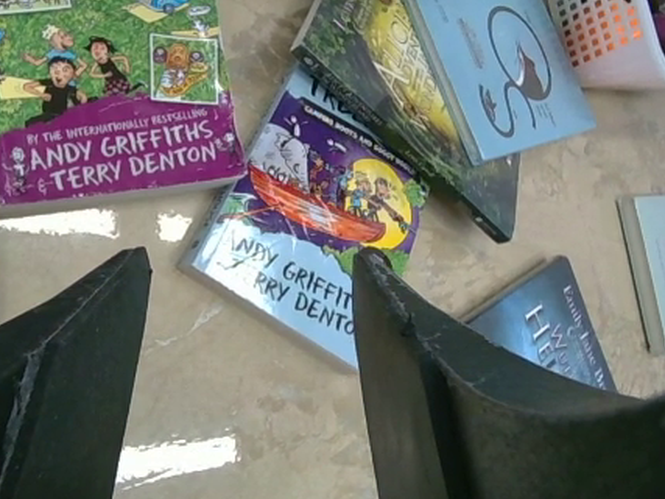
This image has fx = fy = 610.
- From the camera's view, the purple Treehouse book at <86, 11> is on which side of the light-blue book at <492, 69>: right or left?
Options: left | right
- left
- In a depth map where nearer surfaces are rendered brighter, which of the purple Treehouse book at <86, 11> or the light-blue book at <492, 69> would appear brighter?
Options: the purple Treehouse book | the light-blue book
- the purple Treehouse book
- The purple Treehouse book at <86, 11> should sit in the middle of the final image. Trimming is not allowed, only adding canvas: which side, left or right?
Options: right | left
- left
